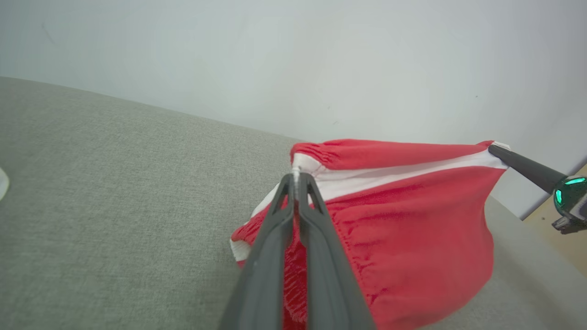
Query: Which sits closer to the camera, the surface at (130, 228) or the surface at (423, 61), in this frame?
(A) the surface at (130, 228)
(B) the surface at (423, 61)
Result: (A) the surface at (130, 228)
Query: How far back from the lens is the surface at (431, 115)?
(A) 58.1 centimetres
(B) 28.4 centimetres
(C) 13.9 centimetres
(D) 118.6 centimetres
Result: (A) 58.1 centimetres
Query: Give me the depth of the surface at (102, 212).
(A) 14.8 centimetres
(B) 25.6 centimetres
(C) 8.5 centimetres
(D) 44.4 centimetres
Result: (A) 14.8 centimetres
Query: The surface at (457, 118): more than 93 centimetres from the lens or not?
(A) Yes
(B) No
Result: (B) No
